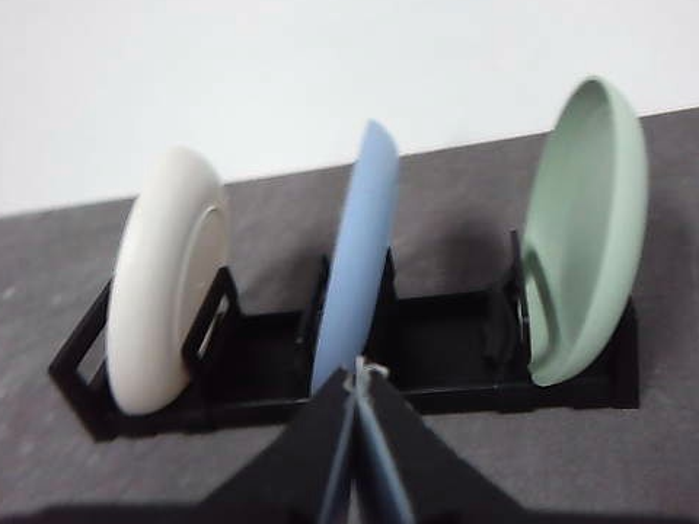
What depth would a depth sensor at the camera report for the yellow plate at x=171, y=280?
A. 9.8 in B. 45.6 in C. 16.4 in D. 27.3 in
C
Looking from the camera, how much further away is point x=141, y=112 than point x=385, y=146?
A. 16.3 in B. 6.9 in C. 10.6 in
A
What distance is point x=497, y=243 from the camera at?
A. 12.2 in B. 23.6 in
B
